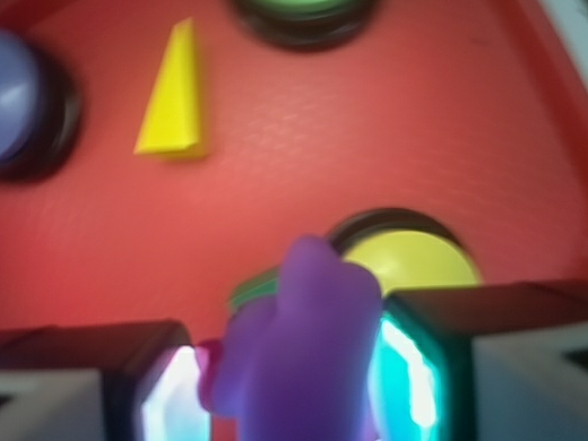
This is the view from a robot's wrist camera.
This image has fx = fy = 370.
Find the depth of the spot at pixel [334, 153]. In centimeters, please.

19.9 centimeters

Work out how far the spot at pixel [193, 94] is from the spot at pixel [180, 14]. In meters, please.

0.057 meters

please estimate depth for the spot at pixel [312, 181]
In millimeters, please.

200 millimeters

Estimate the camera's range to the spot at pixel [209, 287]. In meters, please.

0.202 meters

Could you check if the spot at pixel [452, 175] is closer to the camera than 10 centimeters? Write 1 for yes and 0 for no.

0

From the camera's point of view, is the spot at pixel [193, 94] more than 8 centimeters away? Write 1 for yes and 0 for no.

1

